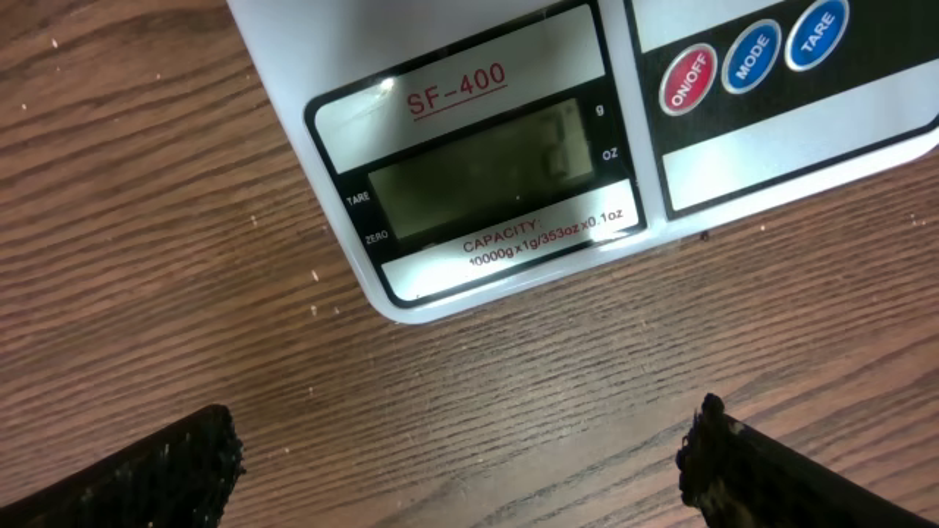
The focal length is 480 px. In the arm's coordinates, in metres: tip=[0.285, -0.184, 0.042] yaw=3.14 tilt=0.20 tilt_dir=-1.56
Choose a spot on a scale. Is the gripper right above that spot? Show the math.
Scale: pixel (533, 137)
Going straight down, the gripper lands at: (469, 334)
Offset right in the image ~ 0.014 m
Offset up in the image ~ 0.057 m
Image right, in the arm's axes = (cos(yaw), sin(yaw)) = (cos(3.14), sin(3.14)) = (-1.000, 0.002)
Image up, in the arm's axes = (-sin(yaw), cos(yaw)) = (-0.002, -1.000)
Move = offset right * image right + offset up * image up = 0.014 * (-1.000, 0.002) + 0.057 * (-0.002, -1.000) = (-0.014, -0.057) m
Target = tip + move = (0.285, -0.184) + (-0.014, -0.057) = (0.271, -0.241) m
Distance to move = sqrt((-0.014)**2 + (-0.057)**2) = 0.059 m
Lined up (within 0.02 m)? 0.059 >= 0.02, so no
